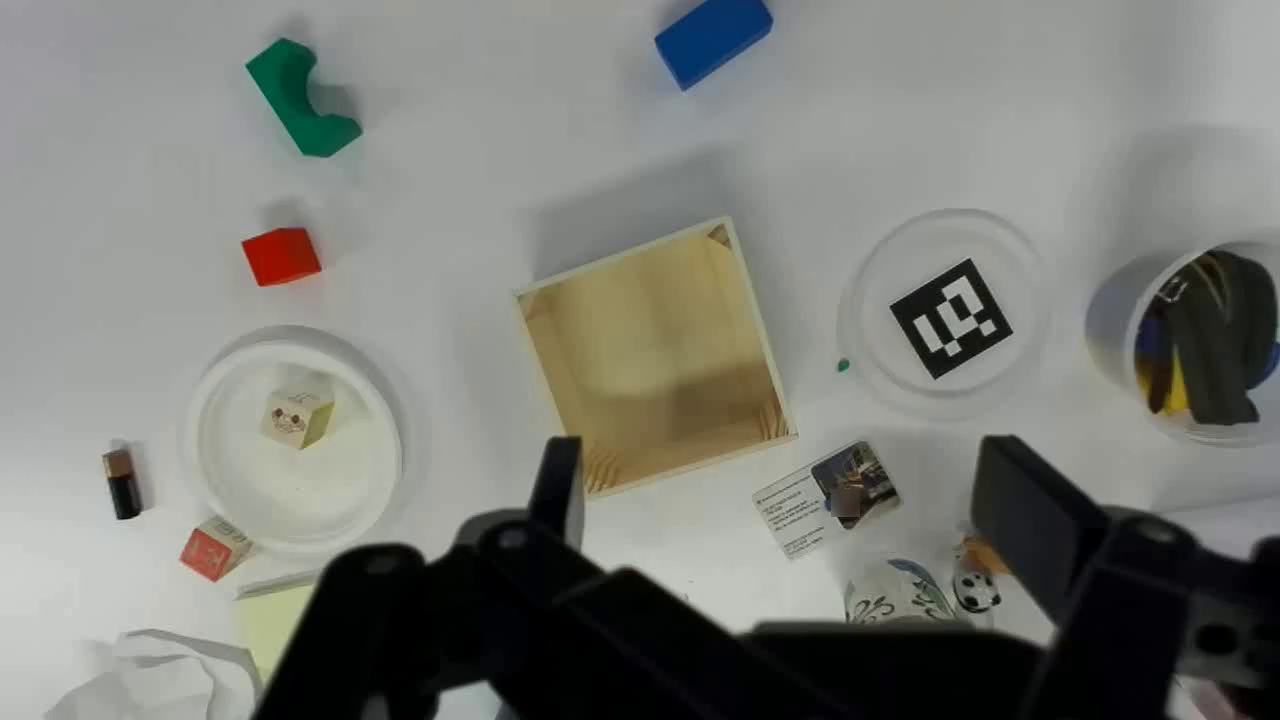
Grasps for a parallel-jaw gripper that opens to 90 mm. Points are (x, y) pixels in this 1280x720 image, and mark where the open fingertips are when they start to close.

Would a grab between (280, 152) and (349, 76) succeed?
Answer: Yes

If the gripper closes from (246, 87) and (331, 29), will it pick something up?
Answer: Yes

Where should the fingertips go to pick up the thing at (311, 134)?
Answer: [[265, 127], [343, 81]]

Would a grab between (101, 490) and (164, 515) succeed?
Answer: Yes

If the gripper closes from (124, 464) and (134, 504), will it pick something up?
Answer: No

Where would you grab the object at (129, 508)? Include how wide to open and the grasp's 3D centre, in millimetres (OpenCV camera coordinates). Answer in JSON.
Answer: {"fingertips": [[107, 430], [147, 538]], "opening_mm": 84, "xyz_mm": [-371, 86, 527]}

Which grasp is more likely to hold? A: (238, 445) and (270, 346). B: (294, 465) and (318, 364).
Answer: B

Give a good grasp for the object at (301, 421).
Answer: [[262, 397], [341, 429]]

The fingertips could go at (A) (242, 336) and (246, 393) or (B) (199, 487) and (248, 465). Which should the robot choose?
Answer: B

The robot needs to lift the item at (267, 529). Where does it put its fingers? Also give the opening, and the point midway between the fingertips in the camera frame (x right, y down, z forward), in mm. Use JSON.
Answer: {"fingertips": [[228, 337], [262, 388]], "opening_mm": 40, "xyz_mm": [-272, -1, 499]}

